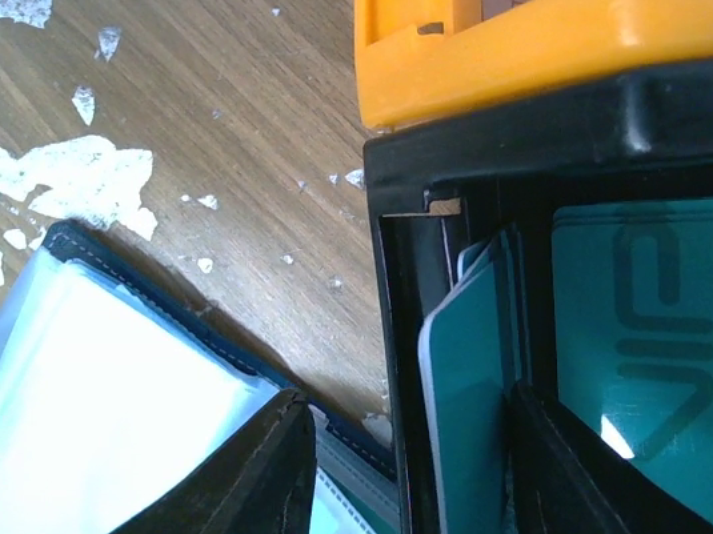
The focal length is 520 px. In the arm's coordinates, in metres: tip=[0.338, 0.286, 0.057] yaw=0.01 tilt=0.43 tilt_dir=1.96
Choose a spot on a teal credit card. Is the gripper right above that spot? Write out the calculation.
Teal credit card: at (696, 360)
Where the gripper would land: (419, 399)
Gap right in the image: about 0.058 m
Gap up in the image: about 0.004 m
Image right, in the arm's axes = (cos(yaw), sin(yaw)) = (cos(0.01), sin(0.01)) = (1.000, 0.010)
Image up, in the arm's axes = (-sin(yaw), cos(yaw)) = (-0.010, 1.000)
Move = gap right * image right + gap up * image up = 0.058 * (1.000, 0.010) + 0.004 * (-0.010, 1.000) = (0.058, 0.005) m
Target = tip + move = (0.338, 0.286) + (0.058, 0.005) = (0.396, 0.291) m
Distance to move = sqrt(0.058^2 + 0.005^2) = 0.058 m
Lined up (within 0.02 m)? 0.058 >= 0.02, so no
